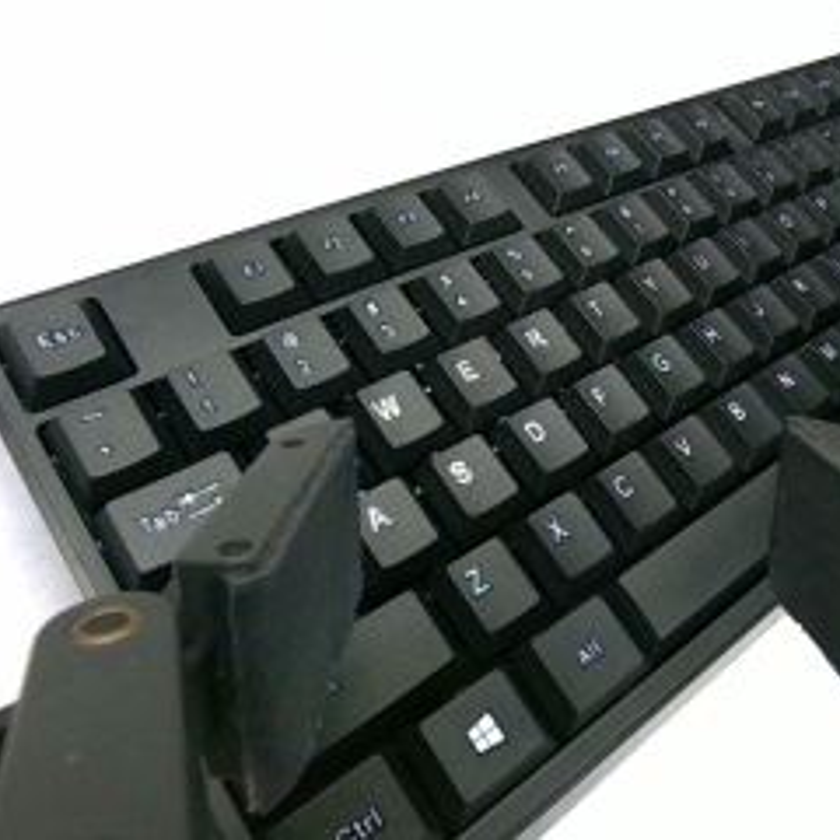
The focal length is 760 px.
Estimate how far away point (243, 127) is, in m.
0.205
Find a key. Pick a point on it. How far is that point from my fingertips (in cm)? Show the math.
Where the fingertips would meet: pixel (572, 471), depth ≈ 11.4 cm
Key: pixel (582, 663), depth ≈ 13.5 cm
Ahead = object depth - fingertip depth = 13.5 - 11.4 = 2.1 cm
Right of the fingertips ≈ 0.4 cm
Down from the fingertips ≈ 3.6 cm
Total distance = √(ahead² + right² + down²) = √(2.1² + 0.4² + 3.6²) = 4.2 cm
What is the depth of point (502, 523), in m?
0.147
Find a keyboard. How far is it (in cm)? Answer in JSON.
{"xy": [565, 313], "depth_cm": 17.6}
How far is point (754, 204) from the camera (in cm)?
21.5
